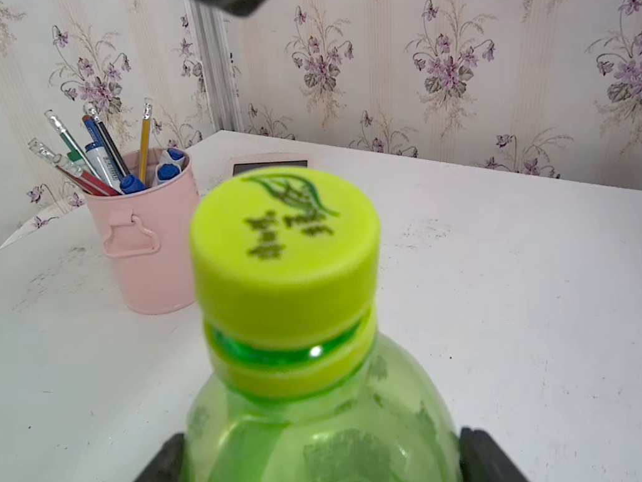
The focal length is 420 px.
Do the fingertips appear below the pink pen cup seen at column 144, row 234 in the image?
Yes.

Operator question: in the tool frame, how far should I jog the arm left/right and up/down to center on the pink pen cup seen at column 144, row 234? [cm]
To center the pink pen cup seen at column 144, row 234 on the tool axis, the gripper moves 15.2 centimeters left and 8.1 centimeters down.

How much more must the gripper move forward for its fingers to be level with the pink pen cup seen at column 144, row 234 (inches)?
The pink pen cup seen at column 144, row 234 is 9.4 inches ahead.

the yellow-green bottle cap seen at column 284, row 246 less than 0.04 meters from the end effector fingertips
No.

